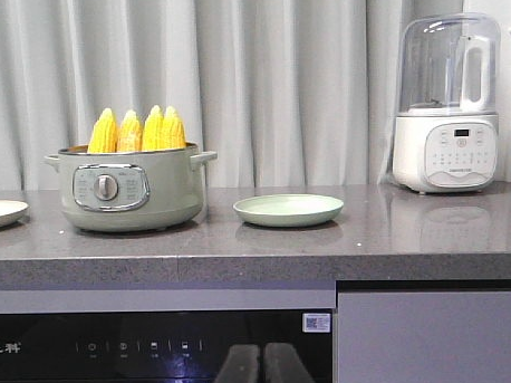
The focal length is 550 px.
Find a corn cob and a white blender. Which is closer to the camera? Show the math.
Corn cob: at (103, 142), depth ~ 99.5 cm
White blender: at (447, 120), depth ~ 113.0 cm
Comparison: 99.5 < 113.0
Answer: corn cob
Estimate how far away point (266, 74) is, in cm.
132.9
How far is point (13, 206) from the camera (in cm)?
108.0
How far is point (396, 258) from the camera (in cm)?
76.5
